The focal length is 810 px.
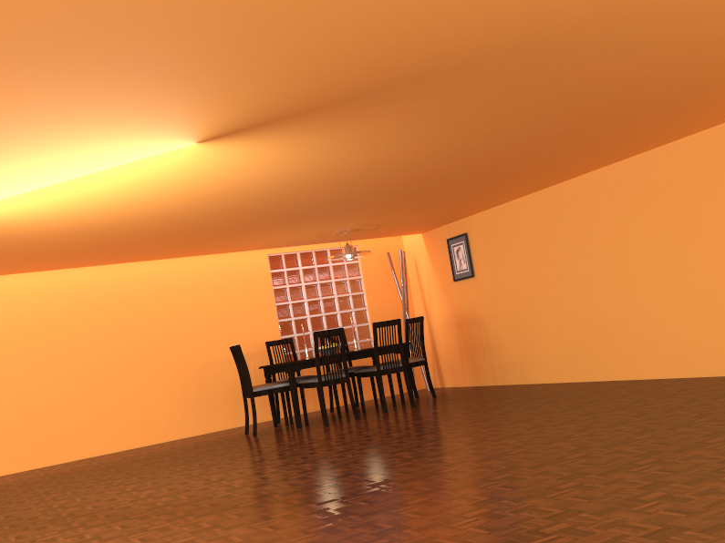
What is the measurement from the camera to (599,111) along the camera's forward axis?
4.55m

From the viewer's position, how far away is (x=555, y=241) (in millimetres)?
7055

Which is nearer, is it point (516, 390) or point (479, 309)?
point (516, 390)

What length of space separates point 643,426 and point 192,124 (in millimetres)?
2654

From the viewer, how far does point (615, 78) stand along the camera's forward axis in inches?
155

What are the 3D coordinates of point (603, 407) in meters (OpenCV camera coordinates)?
(1.52, 0.86, 5.06)

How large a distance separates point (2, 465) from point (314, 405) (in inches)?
119

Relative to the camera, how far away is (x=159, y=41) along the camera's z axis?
8.55 feet

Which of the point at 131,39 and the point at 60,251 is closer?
the point at 131,39

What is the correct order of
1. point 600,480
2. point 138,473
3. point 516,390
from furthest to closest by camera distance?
point 516,390 → point 138,473 → point 600,480

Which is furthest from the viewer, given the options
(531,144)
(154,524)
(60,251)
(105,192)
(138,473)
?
(60,251)

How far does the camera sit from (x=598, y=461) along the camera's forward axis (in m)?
3.39

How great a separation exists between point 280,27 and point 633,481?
2018 millimetres

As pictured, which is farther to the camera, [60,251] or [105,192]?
[60,251]

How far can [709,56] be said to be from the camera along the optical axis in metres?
3.80

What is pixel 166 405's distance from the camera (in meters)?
7.82

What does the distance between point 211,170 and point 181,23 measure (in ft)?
6.48

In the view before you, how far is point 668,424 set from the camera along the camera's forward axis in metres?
4.04

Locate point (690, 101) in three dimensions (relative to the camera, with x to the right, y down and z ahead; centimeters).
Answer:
(189, -98, 468)

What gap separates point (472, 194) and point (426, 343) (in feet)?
9.04

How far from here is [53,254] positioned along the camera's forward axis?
20.8ft

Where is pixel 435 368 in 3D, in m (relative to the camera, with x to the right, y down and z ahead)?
(0.81, 1.08, 8.98)

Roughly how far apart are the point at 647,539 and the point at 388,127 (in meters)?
2.52
